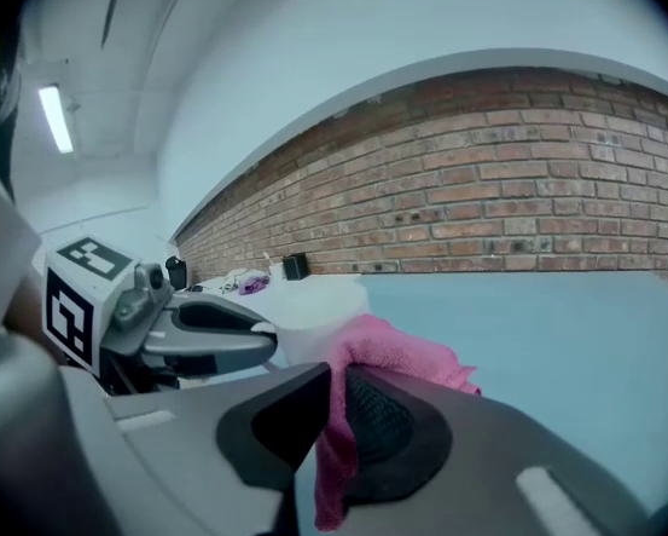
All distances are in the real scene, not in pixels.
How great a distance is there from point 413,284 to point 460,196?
0.32m

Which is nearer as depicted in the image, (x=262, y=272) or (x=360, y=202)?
(x=360, y=202)

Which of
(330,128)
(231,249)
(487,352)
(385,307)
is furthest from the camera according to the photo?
(231,249)

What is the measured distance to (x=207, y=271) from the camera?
1969mm

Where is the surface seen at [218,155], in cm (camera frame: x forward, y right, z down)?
(98.6, -75.7, -73.5)

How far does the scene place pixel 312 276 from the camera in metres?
0.89

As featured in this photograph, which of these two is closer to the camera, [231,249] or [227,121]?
[227,121]

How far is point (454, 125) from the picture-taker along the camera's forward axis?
42.5 cm

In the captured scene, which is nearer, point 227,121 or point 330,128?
point 330,128

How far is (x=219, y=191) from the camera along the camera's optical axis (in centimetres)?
121.5

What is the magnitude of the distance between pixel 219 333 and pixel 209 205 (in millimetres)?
1852

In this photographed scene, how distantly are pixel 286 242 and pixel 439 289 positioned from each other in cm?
78.6

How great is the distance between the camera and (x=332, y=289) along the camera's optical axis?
0.64 m

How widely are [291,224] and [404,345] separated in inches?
36.04

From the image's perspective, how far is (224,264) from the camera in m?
1.59

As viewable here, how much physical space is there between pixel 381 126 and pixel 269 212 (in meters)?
0.72

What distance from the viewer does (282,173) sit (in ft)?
2.89

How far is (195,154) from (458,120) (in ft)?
5.96

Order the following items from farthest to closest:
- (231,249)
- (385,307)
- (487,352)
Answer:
(231,249)
(385,307)
(487,352)

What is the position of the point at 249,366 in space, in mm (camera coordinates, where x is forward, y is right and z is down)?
(128, -68, 78)

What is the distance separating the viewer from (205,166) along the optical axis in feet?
3.67

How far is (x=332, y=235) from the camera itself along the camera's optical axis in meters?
0.80

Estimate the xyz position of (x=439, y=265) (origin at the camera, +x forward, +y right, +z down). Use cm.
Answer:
(57.8, 36.3, -1.1)
